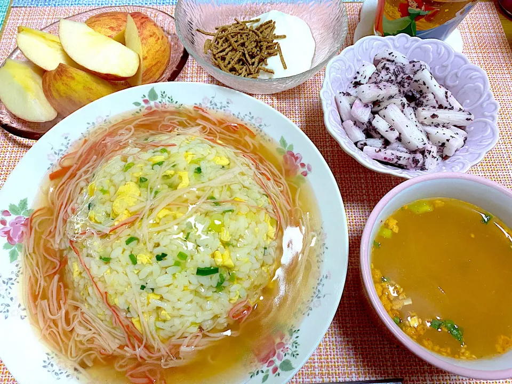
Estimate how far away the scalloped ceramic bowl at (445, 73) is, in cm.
32.3
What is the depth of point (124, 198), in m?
0.272
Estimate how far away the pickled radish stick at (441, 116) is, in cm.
31.5
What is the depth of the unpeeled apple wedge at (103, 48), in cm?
32.3
